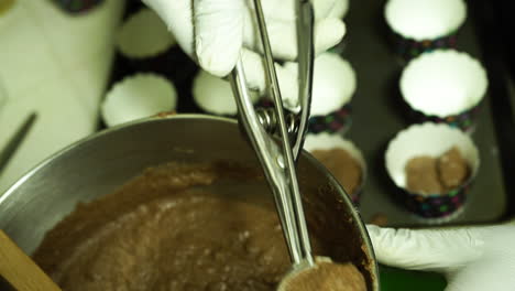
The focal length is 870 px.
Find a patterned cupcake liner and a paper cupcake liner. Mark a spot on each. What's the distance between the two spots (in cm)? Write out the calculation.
Patterned cupcake liner: pixel (434, 203), depth: about 61.3 cm
Paper cupcake liner: pixel (431, 148), depth: about 65.2 cm
Difference across the image: about 3.9 cm
Depth difference = 65.2 - 61.3 = 3.9 cm
Straight-line distance = sqrt(difference across the image^2 + depth difference^2) = sqrt(3.9^2 + 3.9^2) = 5.5 cm
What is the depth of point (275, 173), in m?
0.46
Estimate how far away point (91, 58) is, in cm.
72.5
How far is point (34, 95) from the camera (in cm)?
69.6
